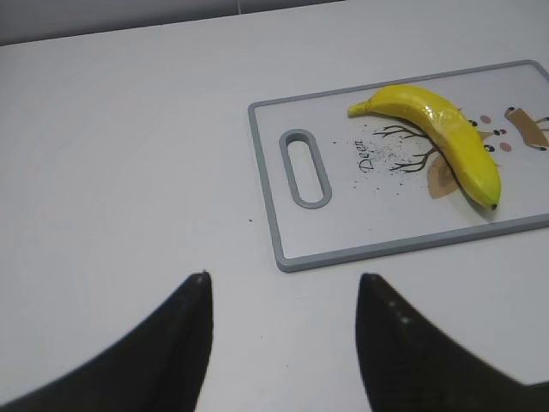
[INFO] viewer distance to the spot at pixel [462, 293]: 14.0 inches
[INFO] the spot at pixel [188, 287] depth value: 4.1 inches
[INFO] the spot at pixel [378, 221] camera range: 15.6 inches
